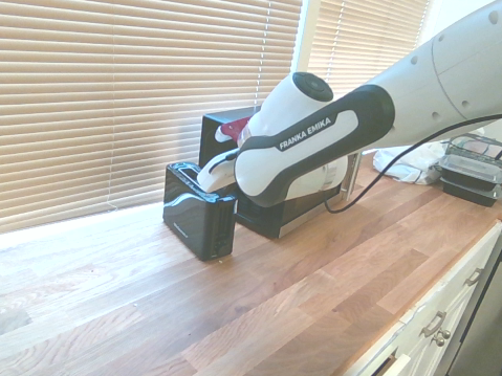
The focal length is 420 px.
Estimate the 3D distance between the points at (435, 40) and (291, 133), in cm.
18.5
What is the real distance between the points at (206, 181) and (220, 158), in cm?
5.0
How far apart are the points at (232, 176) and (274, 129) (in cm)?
13.4
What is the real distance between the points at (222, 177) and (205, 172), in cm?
3.1
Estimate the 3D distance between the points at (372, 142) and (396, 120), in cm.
3.5
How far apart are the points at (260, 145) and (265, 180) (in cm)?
4.8
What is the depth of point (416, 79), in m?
0.427
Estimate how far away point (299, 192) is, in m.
0.587
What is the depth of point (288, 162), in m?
0.522
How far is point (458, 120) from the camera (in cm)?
42.5
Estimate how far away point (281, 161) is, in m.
0.529
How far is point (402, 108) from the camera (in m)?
0.435
